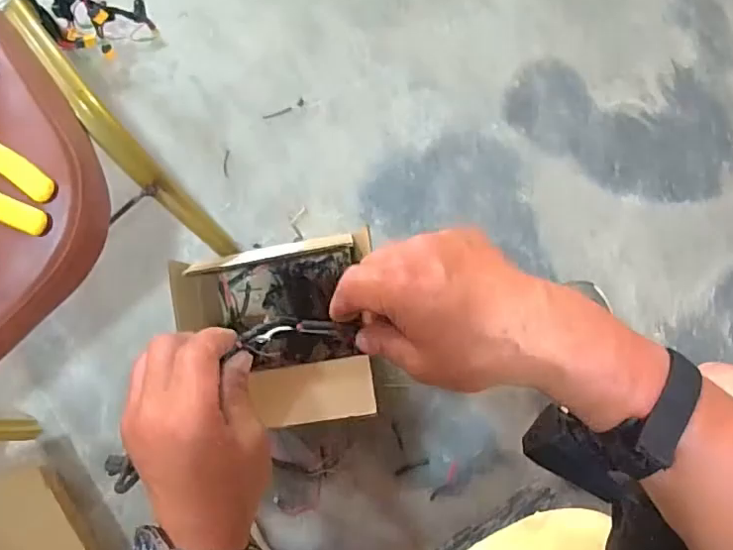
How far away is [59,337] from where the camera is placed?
31.47 inches

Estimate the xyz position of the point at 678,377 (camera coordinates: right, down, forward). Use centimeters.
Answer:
(16.3, 4.7, 28.4)

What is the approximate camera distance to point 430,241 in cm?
32.8

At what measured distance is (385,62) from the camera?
33.70 inches

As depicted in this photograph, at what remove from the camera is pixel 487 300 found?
29.7 cm

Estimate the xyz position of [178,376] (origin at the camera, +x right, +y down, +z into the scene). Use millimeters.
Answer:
(-99, 53, 309)

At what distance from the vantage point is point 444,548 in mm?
754

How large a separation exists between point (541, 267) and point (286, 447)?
0.43 m

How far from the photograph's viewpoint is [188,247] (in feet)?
2.69

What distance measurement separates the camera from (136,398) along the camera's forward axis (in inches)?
12.48

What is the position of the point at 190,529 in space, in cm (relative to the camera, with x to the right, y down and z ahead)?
(-9.3, 13.5, 29.6)

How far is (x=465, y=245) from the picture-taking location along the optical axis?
0.33 m

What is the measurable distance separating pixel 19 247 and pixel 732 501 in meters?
0.46

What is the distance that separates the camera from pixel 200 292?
0.73m

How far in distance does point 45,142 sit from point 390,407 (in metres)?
0.57
